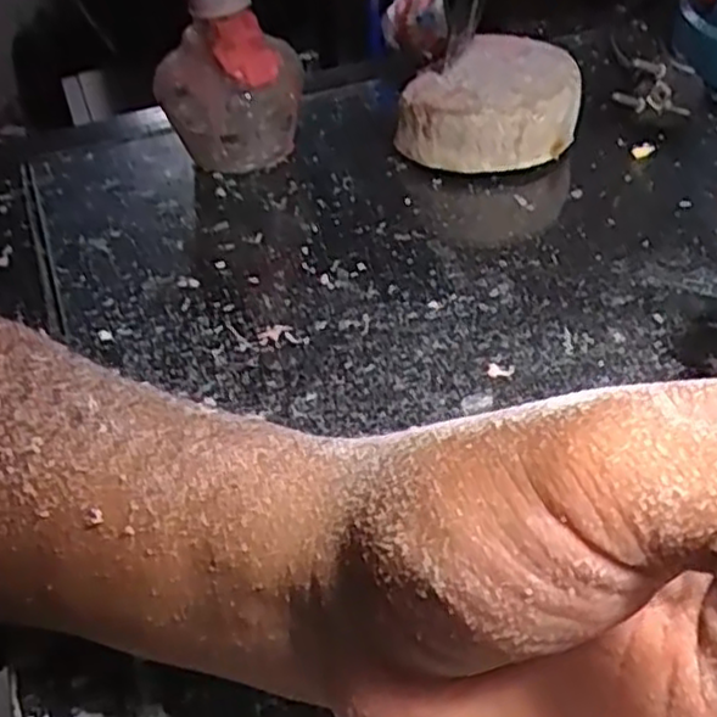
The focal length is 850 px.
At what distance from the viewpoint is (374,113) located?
0.47 meters

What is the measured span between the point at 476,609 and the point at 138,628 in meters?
0.10

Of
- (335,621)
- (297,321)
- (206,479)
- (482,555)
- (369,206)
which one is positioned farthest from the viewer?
(369,206)

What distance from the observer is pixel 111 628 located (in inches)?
8.00

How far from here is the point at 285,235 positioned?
1.306ft

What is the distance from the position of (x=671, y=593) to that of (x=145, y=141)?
1.324 ft

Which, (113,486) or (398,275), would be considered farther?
(398,275)

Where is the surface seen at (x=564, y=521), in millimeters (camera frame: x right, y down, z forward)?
(30, 24, 123)

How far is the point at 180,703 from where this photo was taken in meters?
0.24

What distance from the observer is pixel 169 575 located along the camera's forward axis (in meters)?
0.18

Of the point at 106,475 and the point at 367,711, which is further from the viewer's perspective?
the point at 106,475

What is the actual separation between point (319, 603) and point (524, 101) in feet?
0.98

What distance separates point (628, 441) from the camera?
121 millimetres

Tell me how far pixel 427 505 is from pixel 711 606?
61 millimetres

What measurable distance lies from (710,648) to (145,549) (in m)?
0.11

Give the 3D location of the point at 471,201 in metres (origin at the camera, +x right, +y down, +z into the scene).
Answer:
(0.054, -0.076, 0.406)

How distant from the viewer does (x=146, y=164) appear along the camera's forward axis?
18.38 inches

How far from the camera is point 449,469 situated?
138mm

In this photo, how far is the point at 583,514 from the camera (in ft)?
0.40

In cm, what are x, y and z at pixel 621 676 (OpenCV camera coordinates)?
(4.9, 5.9, 15.9)

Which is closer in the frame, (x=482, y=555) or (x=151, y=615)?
(x=482, y=555)

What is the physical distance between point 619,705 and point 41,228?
1.184 ft

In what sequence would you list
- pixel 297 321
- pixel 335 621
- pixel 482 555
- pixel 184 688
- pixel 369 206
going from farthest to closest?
pixel 369 206
pixel 297 321
pixel 184 688
pixel 335 621
pixel 482 555
